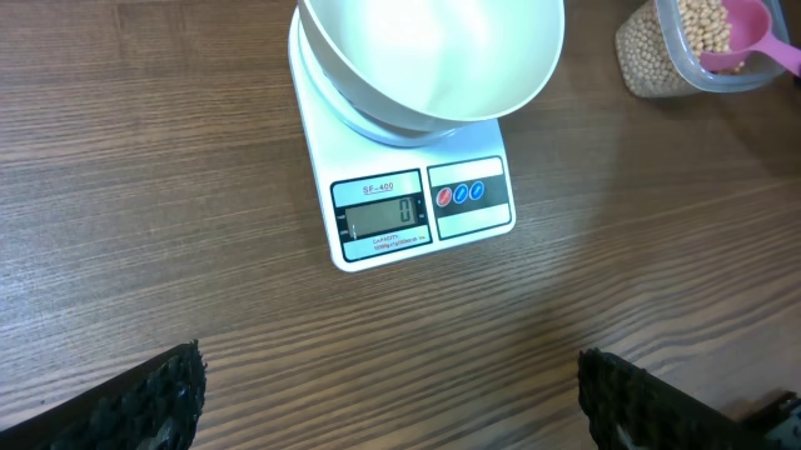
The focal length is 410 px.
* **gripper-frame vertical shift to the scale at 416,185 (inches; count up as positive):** -1.2
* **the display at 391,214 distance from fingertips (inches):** 7.7
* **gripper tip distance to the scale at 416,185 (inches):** 8.2
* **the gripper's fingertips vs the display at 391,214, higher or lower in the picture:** lower
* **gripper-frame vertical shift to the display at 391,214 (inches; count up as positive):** -1.8
